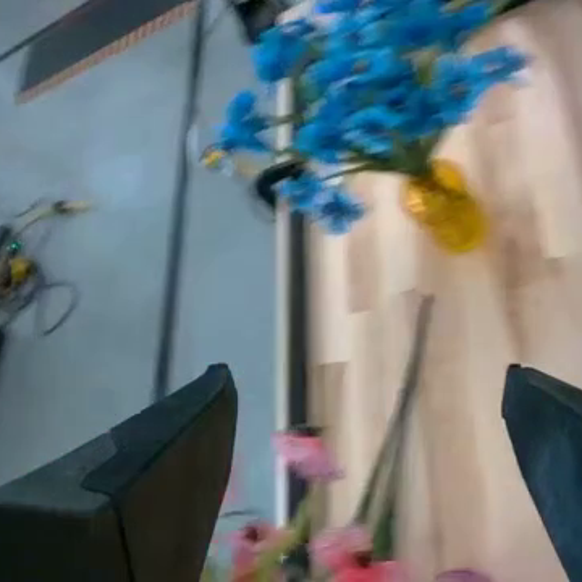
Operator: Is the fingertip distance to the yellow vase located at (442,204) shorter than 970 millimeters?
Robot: yes
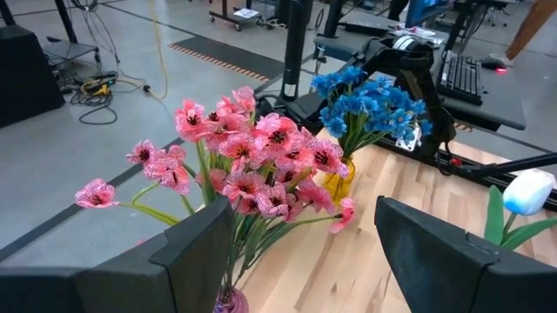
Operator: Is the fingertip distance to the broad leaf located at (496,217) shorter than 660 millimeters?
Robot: yes
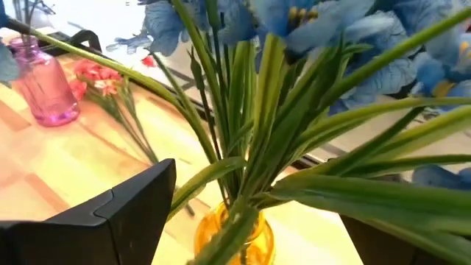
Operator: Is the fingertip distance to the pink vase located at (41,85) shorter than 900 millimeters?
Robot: yes
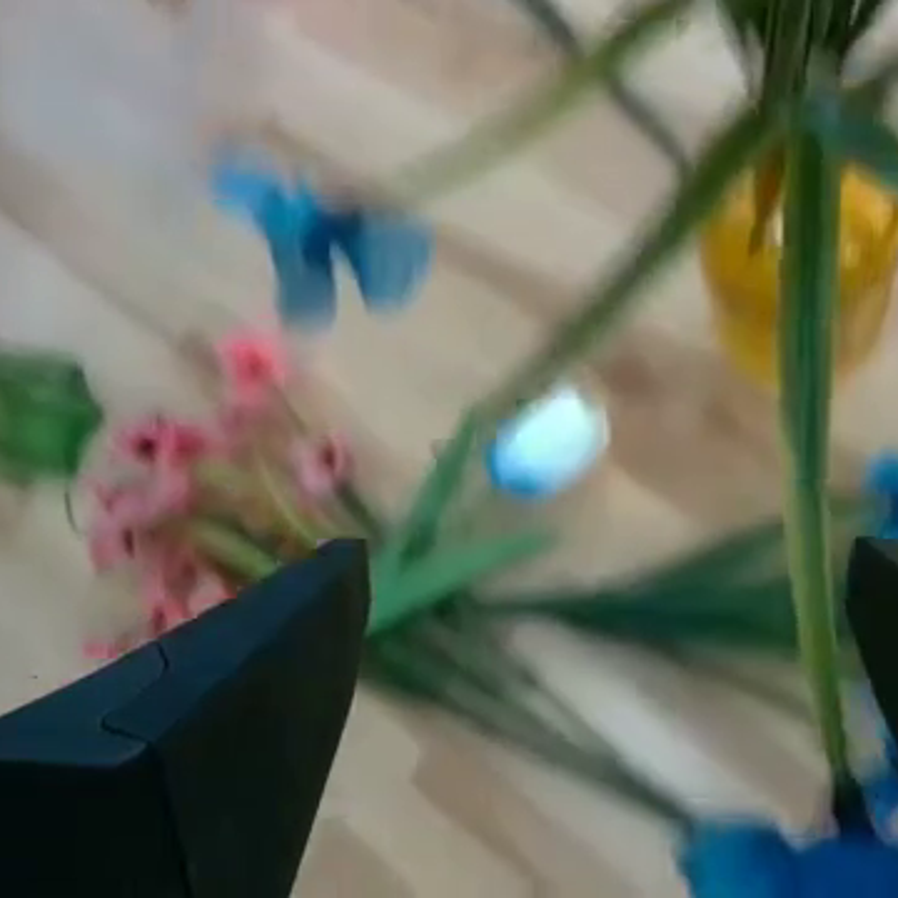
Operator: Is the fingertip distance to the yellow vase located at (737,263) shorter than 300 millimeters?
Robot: yes
